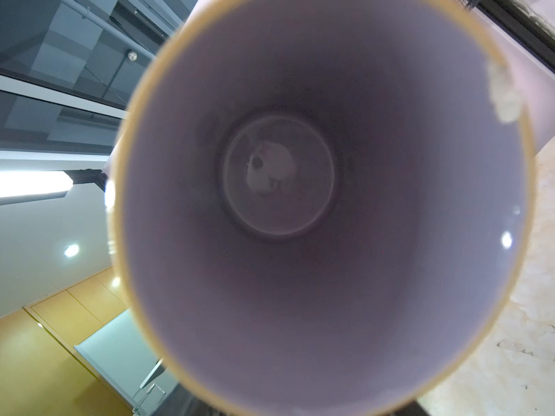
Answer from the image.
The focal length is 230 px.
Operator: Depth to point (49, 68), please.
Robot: 176.3 cm, roughly.
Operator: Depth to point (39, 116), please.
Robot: 195.1 cm, roughly.
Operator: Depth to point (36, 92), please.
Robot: 156.0 cm, roughly.
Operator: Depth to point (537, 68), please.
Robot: 54.0 cm, roughly.
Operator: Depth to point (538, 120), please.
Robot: 55.5 cm, roughly.
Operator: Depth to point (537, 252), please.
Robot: 38.4 cm, roughly.
